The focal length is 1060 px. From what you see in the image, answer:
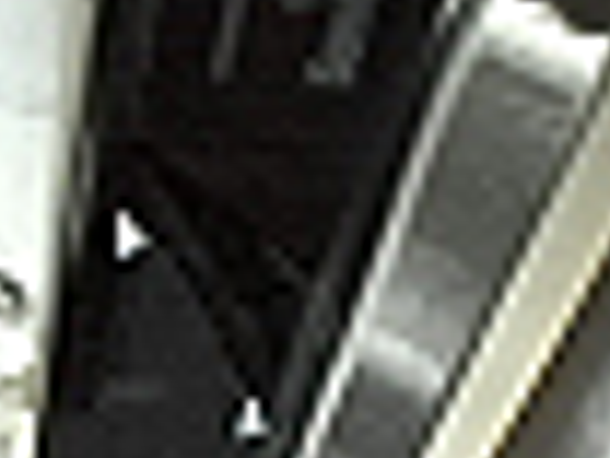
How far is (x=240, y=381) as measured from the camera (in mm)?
173

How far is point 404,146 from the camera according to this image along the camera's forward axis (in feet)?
0.464

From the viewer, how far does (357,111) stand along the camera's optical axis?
0.138 m

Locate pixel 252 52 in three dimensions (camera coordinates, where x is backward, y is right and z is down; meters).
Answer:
(-0.132, -0.007, -0.022)

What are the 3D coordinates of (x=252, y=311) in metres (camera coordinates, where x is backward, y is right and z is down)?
(-0.163, -0.008, 0.012)

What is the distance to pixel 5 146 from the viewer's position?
0.122 m

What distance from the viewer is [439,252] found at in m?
0.153

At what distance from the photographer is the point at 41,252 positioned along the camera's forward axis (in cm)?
13.5

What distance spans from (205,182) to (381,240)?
0.087 ft

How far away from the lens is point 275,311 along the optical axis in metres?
0.163

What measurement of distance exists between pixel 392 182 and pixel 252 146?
0.020 m

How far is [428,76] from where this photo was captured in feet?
0.442

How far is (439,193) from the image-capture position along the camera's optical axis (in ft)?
0.480

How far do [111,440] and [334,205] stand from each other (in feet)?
0.206

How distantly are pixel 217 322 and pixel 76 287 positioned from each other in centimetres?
2.5

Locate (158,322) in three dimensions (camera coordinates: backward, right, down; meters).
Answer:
(-0.164, -0.023, 0.014)
